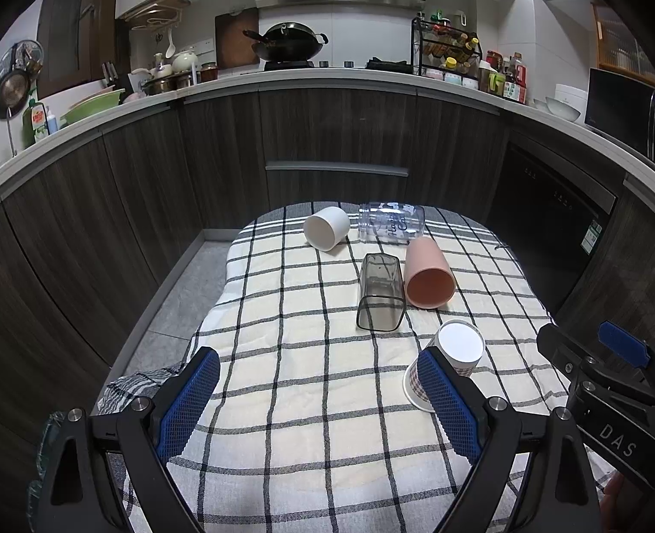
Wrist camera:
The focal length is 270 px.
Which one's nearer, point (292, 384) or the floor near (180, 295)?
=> Point (292, 384).
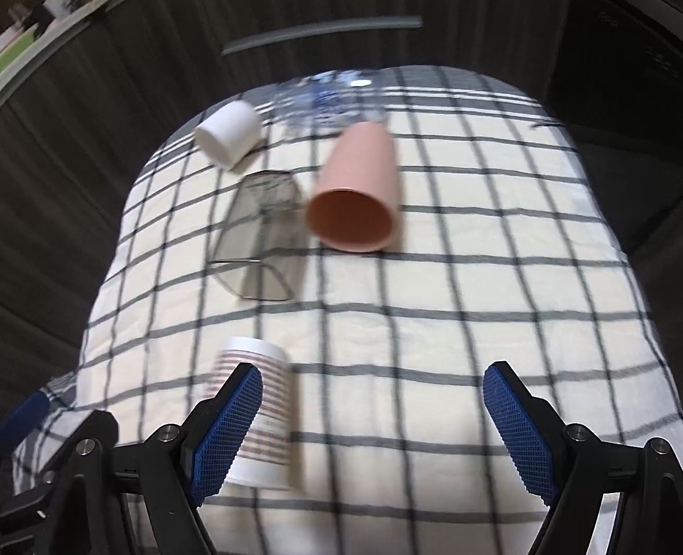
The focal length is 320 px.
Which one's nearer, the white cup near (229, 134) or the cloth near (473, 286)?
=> The cloth.
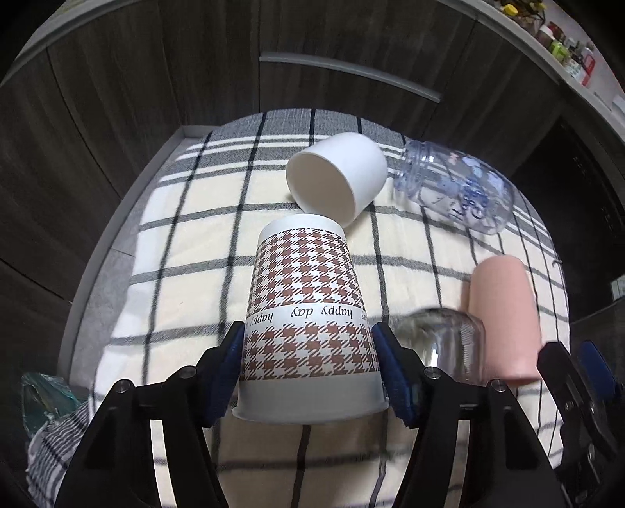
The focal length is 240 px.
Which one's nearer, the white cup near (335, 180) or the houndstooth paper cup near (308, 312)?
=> The houndstooth paper cup.
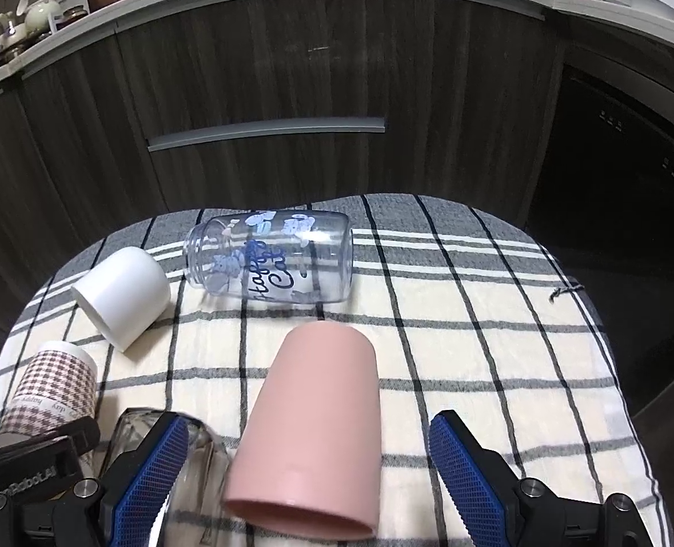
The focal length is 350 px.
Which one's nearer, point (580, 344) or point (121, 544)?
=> Point (121, 544).
